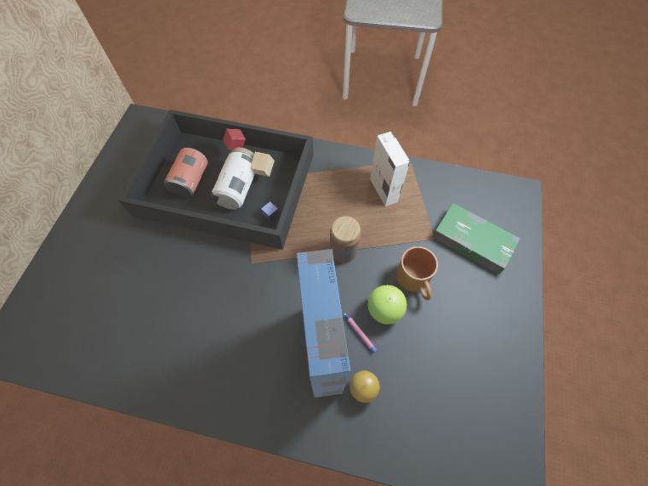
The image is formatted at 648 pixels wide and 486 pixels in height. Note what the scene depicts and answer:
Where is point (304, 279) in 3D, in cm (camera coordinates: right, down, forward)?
(-3.0, 5.6, 61.1)

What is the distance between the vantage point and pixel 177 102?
84.07 inches

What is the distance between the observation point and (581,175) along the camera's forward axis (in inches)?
75.50

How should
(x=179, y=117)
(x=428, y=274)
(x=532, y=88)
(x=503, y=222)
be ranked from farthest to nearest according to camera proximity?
(x=532, y=88) → (x=179, y=117) → (x=503, y=222) → (x=428, y=274)

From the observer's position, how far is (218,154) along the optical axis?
1.091 m

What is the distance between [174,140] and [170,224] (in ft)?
0.874

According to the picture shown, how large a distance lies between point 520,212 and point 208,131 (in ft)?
2.828

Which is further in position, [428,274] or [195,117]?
[195,117]

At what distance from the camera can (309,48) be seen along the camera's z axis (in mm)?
2332

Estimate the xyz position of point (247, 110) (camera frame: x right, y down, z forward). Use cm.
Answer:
(-41.3, -71.3, 211.1)

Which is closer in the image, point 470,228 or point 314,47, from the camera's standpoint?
point 470,228

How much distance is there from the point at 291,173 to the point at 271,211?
0.146m

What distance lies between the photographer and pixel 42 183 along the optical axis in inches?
36.91

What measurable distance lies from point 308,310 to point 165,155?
71.9cm

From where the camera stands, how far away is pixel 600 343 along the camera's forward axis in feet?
5.099

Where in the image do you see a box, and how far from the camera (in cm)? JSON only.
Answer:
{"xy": [323, 323], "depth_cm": 58.0}

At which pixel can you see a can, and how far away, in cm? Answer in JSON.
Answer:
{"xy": [185, 172], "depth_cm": 97.8}

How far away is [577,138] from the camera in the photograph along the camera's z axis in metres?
2.021

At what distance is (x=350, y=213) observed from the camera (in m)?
1.009
